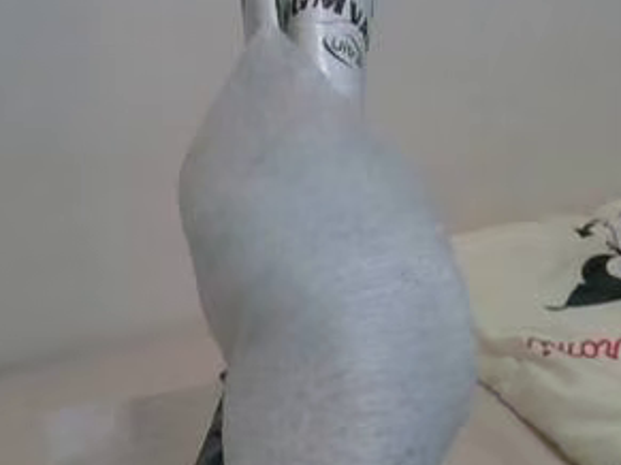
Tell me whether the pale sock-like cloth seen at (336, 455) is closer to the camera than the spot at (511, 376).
Yes
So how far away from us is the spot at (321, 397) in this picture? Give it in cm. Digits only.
6.6
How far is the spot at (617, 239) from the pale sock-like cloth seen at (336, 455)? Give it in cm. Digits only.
101.7
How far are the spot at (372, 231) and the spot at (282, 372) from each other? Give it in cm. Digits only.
1.5
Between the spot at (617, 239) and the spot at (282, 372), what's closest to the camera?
spot at (282, 372)
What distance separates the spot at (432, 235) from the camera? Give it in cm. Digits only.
7.7
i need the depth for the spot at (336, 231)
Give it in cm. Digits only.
7.6
